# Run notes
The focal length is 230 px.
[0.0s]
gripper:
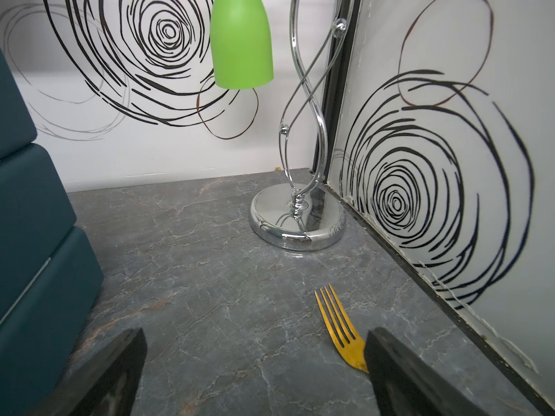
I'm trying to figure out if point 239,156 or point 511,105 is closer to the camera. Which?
point 511,105
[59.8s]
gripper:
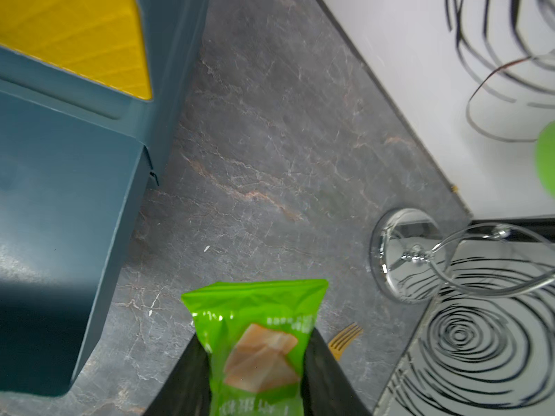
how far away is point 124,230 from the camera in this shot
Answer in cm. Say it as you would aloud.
sixteen centimetres
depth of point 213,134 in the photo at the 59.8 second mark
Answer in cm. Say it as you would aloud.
thirty centimetres
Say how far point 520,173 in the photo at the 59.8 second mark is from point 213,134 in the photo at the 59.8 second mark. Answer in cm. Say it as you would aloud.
fifty-one centimetres
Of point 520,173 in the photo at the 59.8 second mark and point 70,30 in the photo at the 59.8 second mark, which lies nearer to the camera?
point 70,30 in the photo at the 59.8 second mark
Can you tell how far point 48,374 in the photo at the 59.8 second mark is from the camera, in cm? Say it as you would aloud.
twelve centimetres
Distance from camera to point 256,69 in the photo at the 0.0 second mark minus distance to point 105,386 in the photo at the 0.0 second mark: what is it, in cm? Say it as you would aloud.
twenty-two centimetres
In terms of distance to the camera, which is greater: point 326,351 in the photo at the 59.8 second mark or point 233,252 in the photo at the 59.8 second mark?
point 233,252 in the photo at the 59.8 second mark
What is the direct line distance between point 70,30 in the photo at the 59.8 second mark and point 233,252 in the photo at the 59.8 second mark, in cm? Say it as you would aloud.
twenty-five centimetres
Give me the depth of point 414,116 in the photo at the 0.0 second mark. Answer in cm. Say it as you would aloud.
thirty-four centimetres
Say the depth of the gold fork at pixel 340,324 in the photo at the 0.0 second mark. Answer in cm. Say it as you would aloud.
twenty-three centimetres
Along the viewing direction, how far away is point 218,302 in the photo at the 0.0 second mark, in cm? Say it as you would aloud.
twenty-four centimetres
